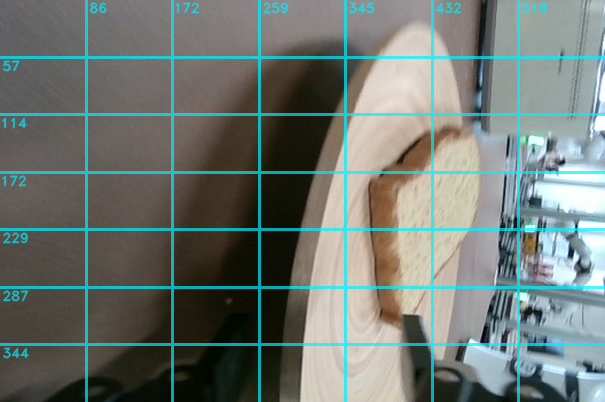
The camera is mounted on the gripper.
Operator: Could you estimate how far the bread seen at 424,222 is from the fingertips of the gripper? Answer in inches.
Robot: 6.4 inches
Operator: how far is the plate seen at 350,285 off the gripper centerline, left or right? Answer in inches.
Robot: right by 0.3 inches
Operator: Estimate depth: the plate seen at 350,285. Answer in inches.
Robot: 10.2 inches
